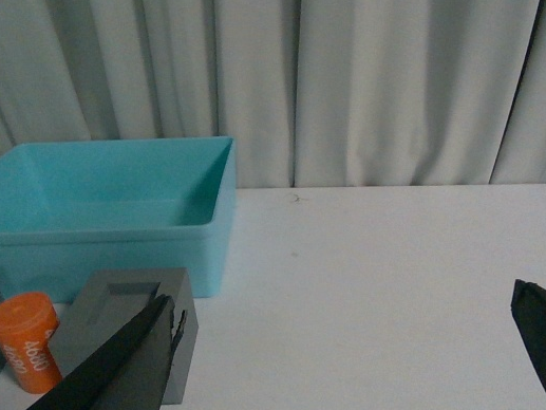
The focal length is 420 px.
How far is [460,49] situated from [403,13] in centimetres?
9.6

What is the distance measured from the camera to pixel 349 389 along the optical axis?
385 mm

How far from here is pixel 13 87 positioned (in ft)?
2.032

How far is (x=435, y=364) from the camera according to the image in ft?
1.321

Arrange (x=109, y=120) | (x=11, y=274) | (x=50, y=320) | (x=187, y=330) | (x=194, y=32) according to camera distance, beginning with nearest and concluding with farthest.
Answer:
(x=50, y=320)
(x=187, y=330)
(x=11, y=274)
(x=194, y=32)
(x=109, y=120)

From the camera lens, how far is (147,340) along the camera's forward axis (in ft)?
0.278

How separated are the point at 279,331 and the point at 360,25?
40.0 cm

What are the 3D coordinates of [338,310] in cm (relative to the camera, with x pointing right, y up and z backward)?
(7.4, -11.9, -47.3)

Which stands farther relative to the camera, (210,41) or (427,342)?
(210,41)

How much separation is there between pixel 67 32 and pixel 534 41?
2.146ft

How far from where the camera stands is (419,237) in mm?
589

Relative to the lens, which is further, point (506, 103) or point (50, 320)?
point (506, 103)

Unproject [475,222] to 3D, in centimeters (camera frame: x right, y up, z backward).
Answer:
(30.5, -2.6, -61.6)

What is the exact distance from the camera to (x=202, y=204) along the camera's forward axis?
679 mm

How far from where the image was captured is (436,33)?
0.578m

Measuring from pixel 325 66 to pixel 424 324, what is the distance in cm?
36.1

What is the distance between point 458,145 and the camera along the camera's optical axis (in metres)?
0.669

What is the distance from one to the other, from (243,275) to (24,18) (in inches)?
17.64

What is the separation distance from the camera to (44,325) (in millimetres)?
371

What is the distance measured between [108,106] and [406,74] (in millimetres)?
450

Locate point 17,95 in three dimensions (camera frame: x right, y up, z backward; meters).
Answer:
(-0.373, 0.160, -0.628)

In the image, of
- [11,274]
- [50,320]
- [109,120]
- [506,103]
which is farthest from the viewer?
[109,120]

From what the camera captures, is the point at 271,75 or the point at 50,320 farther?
the point at 271,75
